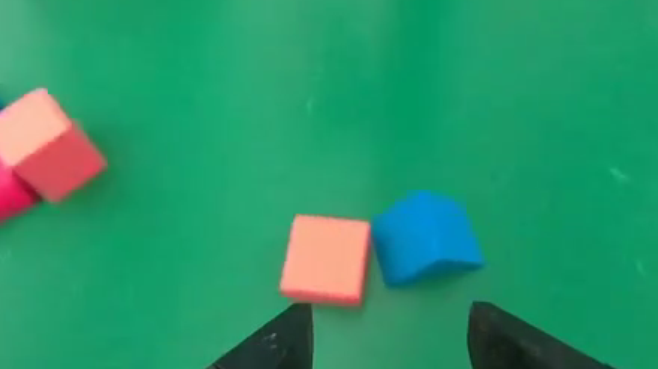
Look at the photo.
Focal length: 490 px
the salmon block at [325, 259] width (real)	3.1 cm
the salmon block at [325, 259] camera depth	18.1 cm
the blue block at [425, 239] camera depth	17.8 cm
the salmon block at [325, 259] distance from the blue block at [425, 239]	3.8 cm
